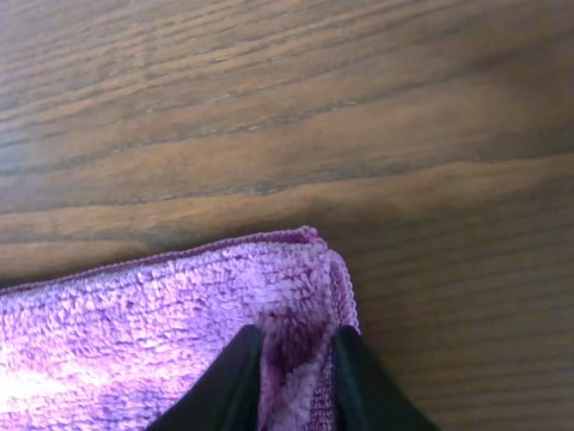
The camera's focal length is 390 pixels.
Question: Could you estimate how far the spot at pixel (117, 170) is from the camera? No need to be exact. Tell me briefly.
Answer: Somewhere near 6 inches.

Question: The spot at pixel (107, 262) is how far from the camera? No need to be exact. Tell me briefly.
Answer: Approximately 6 inches.

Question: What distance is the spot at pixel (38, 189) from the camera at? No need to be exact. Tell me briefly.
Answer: It's roughly 7 inches from the lens.

